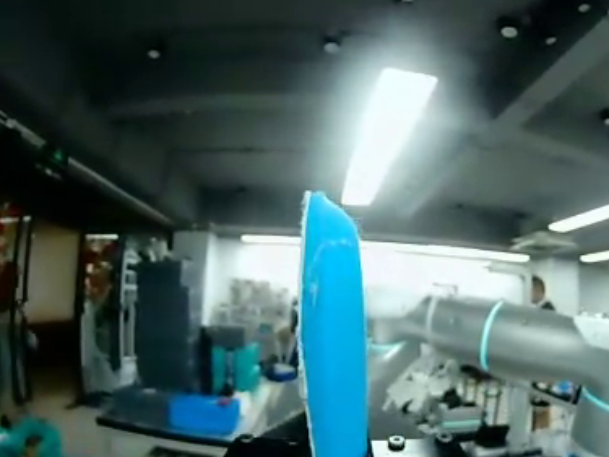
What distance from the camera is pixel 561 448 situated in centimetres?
144.0

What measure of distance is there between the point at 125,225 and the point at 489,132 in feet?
14.984

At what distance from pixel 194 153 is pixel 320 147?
1575 millimetres

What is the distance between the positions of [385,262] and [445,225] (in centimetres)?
105.5

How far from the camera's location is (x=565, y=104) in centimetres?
216.3

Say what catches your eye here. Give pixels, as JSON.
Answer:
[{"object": "blue insole", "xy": [335, 373]}]

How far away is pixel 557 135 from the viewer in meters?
2.319

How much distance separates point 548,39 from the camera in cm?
142.7

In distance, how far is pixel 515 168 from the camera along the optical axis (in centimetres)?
319.1

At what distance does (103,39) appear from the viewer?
1.991 metres

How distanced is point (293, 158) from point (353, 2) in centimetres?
221.4

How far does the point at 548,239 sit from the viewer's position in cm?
413.3

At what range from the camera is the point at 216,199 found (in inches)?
203.73

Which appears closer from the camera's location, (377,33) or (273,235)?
(377,33)

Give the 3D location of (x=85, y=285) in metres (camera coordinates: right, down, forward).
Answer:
(-3.006, 0.630, 3.944)

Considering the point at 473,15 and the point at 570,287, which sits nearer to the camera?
the point at 473,15

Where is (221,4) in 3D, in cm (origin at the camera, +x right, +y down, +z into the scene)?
(-56.2, -145.3, 181.9)
